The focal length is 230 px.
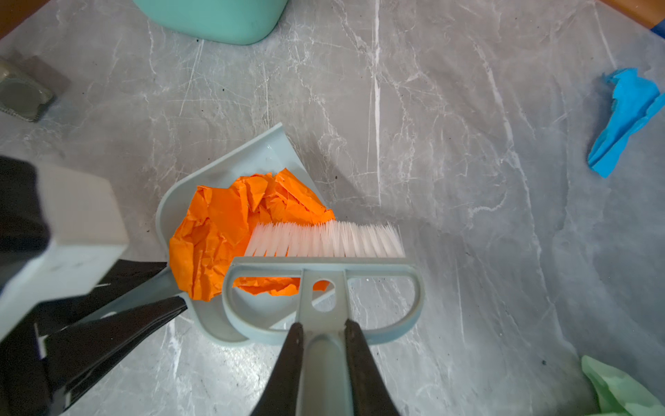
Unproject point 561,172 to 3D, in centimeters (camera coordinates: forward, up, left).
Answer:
(21.8, 2.4, -22.2)

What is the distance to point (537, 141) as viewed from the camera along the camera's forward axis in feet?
0.742

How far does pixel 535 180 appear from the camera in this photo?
0.218m

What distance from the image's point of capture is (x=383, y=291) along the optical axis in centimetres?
20.7

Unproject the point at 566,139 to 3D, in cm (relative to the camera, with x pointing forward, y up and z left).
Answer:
(22.4, 5.4, -23.3)

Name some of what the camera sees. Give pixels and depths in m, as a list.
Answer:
- brush [324, 241]: 0.155 m
- orange scrap [215, 234]: 0.161 m

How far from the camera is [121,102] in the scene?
0.895 feet

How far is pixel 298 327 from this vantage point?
0.082m

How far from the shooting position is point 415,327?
0.654 feet

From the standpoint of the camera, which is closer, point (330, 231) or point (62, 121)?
point (330, 231)

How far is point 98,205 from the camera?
0.260 feet

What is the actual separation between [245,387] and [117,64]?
367 millimetres

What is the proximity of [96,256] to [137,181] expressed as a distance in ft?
0.720

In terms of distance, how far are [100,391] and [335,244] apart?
25.1cm

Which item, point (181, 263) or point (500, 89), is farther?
point (500, 89)

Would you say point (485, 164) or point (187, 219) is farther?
point (485, 164)

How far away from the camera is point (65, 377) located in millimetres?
99

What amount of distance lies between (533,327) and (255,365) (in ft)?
0.772
